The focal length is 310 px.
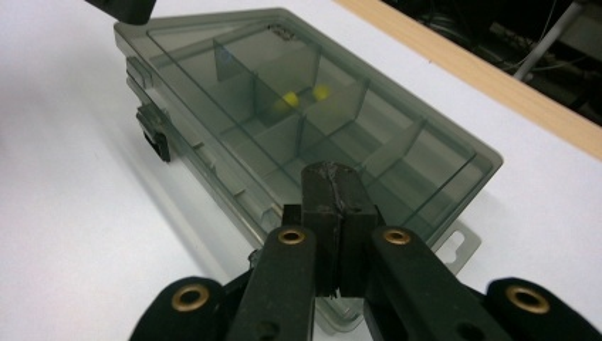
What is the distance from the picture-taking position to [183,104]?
0.172m

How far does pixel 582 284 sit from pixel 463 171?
0.339ft

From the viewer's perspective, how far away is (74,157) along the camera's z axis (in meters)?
0.198

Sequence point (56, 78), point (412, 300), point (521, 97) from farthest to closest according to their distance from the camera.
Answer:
point (521, 97) > point (56, 78) > point (412, 300)

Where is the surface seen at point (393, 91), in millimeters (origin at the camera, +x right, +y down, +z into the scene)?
(63, -53, 207)

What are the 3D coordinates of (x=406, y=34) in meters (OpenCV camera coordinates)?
(0.132, -0.168, 0.383)

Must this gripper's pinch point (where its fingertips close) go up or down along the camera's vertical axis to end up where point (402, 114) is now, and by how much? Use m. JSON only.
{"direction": "up", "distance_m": 0.044}

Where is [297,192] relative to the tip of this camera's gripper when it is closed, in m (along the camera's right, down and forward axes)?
(-0.011, 0.008, 0.087)

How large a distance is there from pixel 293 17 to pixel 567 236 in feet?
0.824

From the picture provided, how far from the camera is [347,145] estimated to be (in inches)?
9.03

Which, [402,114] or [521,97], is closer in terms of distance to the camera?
[402,114]

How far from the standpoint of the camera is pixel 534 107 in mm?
325

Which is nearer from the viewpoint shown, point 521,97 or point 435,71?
point 435,71

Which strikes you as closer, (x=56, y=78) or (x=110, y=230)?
(x=110, y=230)

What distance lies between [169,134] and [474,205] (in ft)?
0.671

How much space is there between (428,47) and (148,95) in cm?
32.6

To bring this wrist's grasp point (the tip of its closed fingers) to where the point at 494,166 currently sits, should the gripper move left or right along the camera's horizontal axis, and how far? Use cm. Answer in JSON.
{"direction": "right", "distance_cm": 10.2}

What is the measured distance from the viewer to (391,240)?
7.1 centimetres

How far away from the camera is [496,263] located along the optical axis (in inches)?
7.38

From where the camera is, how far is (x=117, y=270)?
0.160 metres

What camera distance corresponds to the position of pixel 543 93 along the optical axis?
1.424m

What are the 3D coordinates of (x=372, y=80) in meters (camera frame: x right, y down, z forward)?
(0.050, -0.062, 0.214)

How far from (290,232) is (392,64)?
274mm

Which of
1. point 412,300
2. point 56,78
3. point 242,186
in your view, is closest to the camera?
point 412,300

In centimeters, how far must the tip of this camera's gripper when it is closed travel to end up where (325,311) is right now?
5.1

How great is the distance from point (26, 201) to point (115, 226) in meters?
0.055

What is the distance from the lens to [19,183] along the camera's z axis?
0.182 meters
